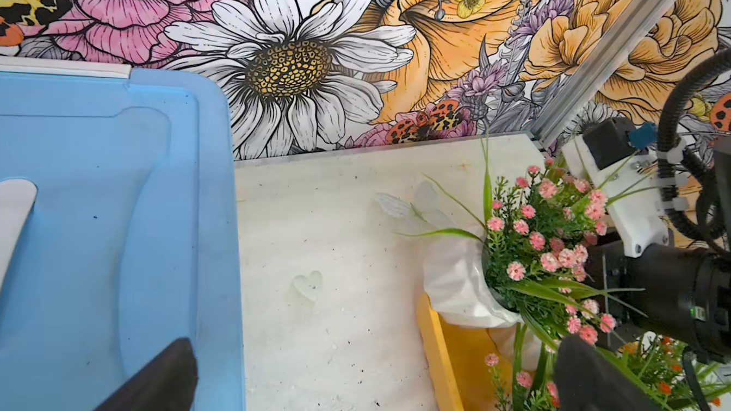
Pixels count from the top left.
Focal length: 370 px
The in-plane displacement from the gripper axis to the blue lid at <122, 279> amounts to 14 cm left and 6 cm down.
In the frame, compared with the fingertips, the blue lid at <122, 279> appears higher.
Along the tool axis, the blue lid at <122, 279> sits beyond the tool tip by 9 cm.
